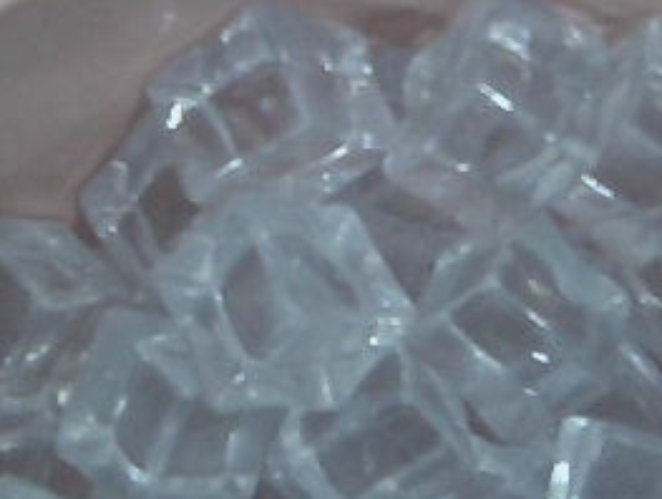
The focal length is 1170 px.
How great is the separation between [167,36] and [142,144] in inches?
0.66

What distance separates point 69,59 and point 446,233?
0.05m

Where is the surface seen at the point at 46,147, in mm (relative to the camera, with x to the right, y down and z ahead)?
(-36, -13, 147)

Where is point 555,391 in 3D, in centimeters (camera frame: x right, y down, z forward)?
(3.0, 1.9, 15.8)

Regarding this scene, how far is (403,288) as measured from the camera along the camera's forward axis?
15.5cm

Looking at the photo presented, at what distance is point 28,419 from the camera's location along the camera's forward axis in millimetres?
156

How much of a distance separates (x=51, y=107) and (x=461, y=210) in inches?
2.09

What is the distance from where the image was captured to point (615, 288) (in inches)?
6.08

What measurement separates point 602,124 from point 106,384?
0.07 metres

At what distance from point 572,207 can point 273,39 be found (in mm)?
44

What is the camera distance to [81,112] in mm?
145

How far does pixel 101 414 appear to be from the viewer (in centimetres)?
15.6

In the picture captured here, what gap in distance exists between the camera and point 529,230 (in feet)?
0.50

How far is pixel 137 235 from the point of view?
0.16 meters

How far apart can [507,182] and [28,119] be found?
0.06 m

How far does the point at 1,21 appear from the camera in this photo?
11.6 centimetres

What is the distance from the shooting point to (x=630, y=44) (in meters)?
0.15

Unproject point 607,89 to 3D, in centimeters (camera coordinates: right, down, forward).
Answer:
(3.5, -2.0, 14.7)
